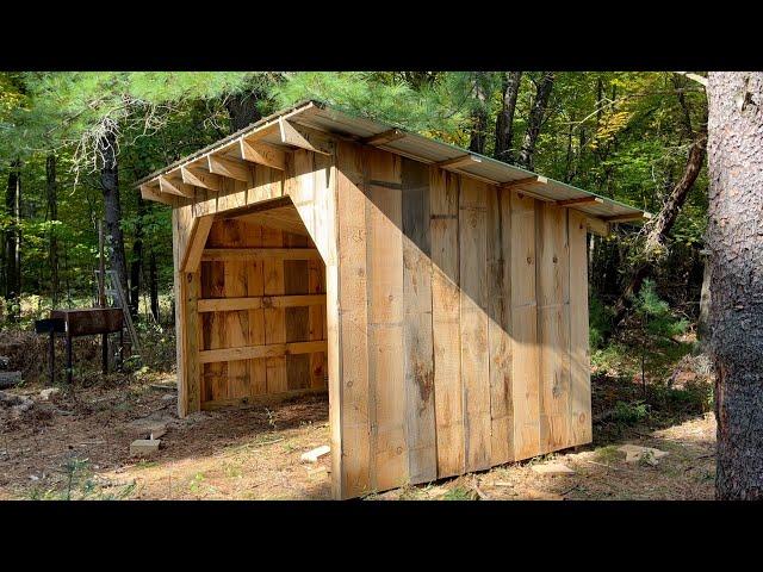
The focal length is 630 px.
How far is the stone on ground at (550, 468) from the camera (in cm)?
524.4
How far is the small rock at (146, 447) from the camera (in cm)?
591.8
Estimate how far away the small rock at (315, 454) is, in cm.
546.7
